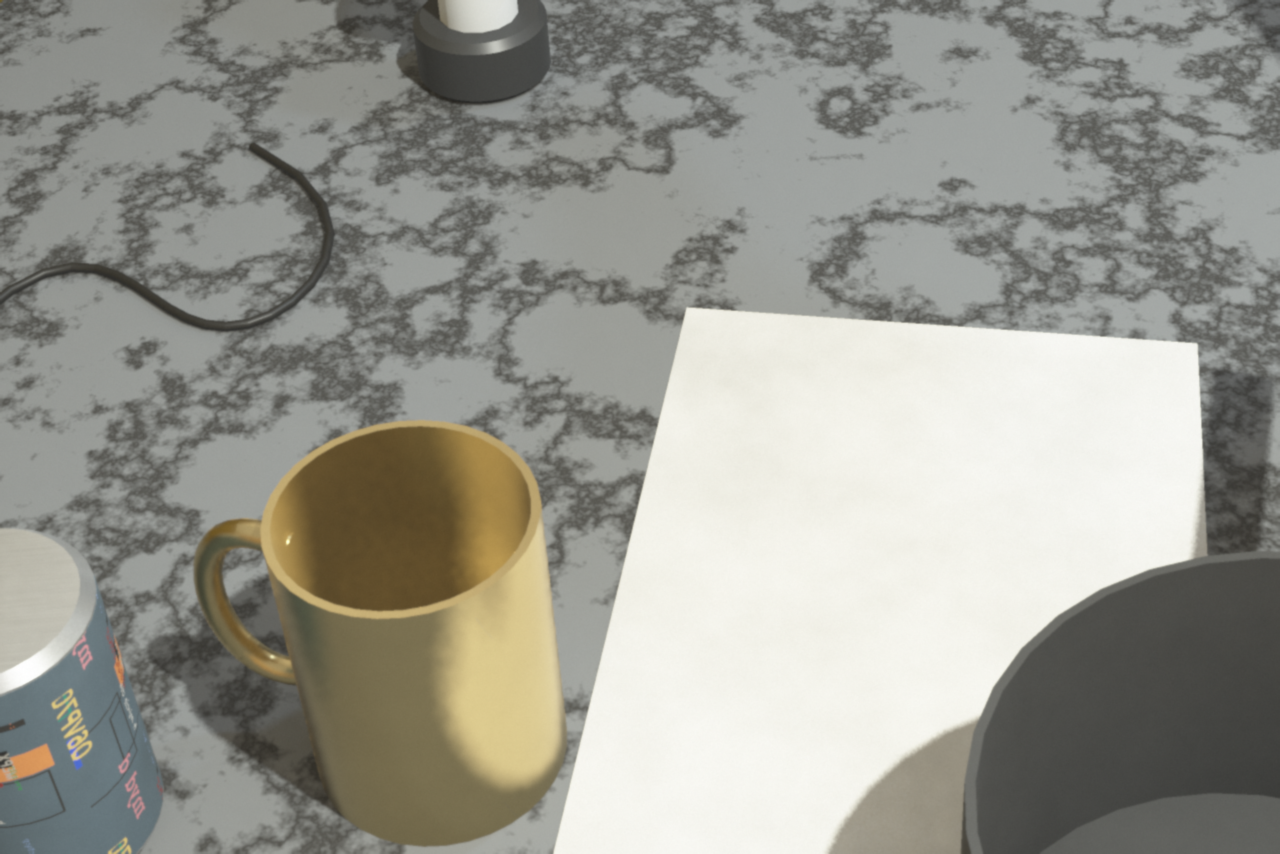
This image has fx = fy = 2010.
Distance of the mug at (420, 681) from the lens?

about 25 in

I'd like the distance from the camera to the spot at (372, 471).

about 27 in

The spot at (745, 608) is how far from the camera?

about 30 in

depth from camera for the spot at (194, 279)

about 36 in

